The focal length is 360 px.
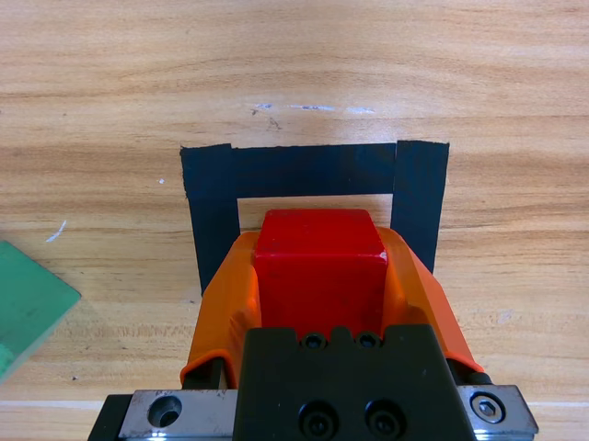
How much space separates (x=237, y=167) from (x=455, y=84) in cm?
8.5

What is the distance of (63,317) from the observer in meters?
0.170

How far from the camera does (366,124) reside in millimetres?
134

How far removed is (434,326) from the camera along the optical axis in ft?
0.287

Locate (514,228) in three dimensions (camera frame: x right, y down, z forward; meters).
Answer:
(0.091, 0.002, 0.147)

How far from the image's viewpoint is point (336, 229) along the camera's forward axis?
124mm

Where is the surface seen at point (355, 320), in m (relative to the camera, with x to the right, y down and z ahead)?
(0.020, 0.032, 0.119)

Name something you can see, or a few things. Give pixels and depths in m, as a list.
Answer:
- red cube (317,266): 0.110 m

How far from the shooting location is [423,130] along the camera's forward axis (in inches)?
5.30

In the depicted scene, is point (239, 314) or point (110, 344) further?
point (110, 344)

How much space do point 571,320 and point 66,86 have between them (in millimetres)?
233

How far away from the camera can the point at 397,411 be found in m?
0.062

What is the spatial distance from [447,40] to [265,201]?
0.087 m

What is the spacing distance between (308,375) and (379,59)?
108 mm

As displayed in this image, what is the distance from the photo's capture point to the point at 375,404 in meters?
0.063

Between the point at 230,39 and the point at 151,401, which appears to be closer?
the point at 151,401

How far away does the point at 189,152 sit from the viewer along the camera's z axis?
0.460 feet

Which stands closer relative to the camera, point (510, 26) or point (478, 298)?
point (510, 26)
